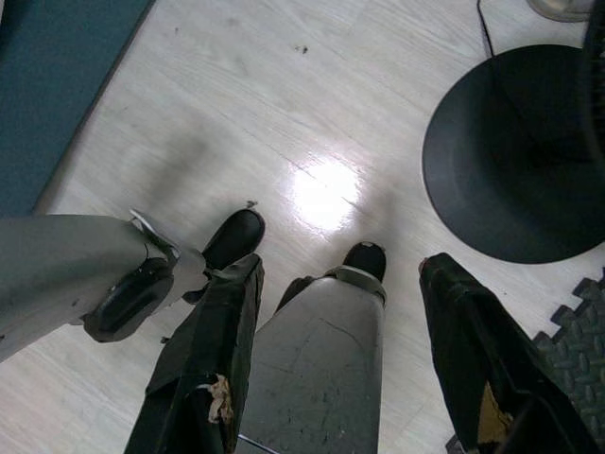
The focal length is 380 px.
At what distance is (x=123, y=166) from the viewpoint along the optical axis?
0.71 metres

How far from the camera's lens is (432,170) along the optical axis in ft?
2.05

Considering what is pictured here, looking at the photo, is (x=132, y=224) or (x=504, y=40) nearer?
(x=132, y=224)

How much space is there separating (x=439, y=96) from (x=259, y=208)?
1.153 ft

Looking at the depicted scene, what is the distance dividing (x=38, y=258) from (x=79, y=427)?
0.70 meters

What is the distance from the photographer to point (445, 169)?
61.9cm

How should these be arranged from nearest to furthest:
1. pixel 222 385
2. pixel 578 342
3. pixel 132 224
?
pixel 222 385 → pixel 132 224 → pixel 578 342

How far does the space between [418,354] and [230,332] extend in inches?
24.86

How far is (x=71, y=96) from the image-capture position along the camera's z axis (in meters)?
0.64

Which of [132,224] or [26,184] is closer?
[132,224]

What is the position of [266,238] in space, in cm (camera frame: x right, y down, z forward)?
(-6.1, 3.2, 67.5)

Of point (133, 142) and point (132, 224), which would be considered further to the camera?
point (133, 142)

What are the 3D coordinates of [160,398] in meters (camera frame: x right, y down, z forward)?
(-0.023, 0.029, 0.062)

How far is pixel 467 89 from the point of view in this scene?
0.60m

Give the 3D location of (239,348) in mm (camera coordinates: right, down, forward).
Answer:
(-12, 25, 73)

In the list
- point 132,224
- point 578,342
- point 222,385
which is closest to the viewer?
point 222,385

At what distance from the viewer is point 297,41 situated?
2.133ft

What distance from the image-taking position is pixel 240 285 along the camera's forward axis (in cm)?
8.4

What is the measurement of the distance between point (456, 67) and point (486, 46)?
0.05 metres

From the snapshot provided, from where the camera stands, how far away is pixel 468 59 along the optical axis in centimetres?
60.9

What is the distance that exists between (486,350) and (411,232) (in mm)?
583

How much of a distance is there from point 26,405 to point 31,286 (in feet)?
2.52

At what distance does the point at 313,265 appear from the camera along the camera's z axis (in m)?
0.66
